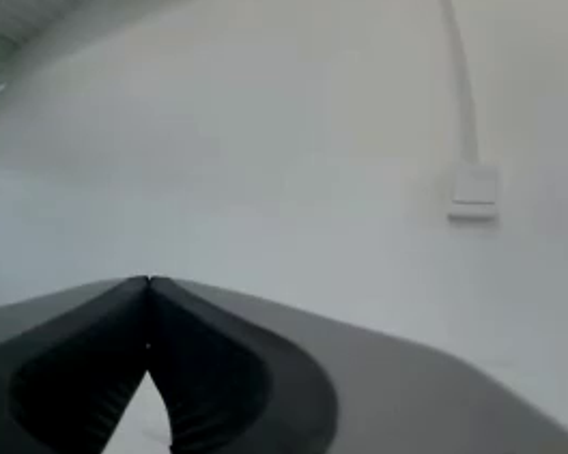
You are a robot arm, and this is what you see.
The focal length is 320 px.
Tell me the distance between the spot at pixel (328, 259) and the spot at pixel (373, 282). (Unit: centimetres) About 9.9 centimeters
Tell me the distance between the spot at pixel (377, 5) and the spot at pixel (254, 59). (Unit: centimetres) About 36.3 centimeters
Tell me the distance between the spot at pixel (91, 171) and the spot at pixel (151, 104). (Unit: centimetres) About 39.0 centimeters
The spot at pixel (91, 171) further away than the spot at pixel (377, 5)? Return a boolean. True
For this image, determine the depth of the spot at pixel (254, 59). (Unit: centimetres) About 85.8 centimeters
For the spot at pixel (328, 259) and the spot at pixel (151, 104), whose distance to the camera is larger? The spot at pixel (151, 104)
Distance of the spot at pixel (373, 282) from the lens (centimetres)? About 66.8 centimeters
